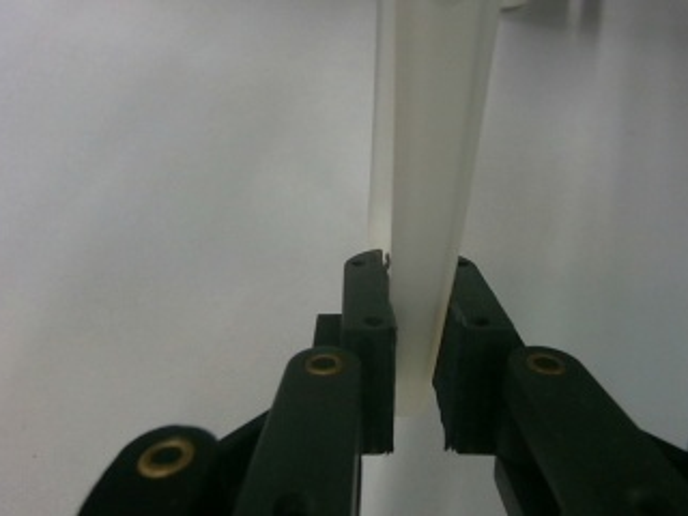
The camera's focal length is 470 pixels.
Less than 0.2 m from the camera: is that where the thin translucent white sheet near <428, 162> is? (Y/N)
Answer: Y
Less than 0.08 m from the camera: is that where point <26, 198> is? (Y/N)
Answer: N
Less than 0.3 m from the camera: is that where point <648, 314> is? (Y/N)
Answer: Y
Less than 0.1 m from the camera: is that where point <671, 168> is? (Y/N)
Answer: N
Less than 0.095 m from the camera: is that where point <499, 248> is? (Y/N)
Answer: N
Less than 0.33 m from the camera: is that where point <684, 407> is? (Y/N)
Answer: Y
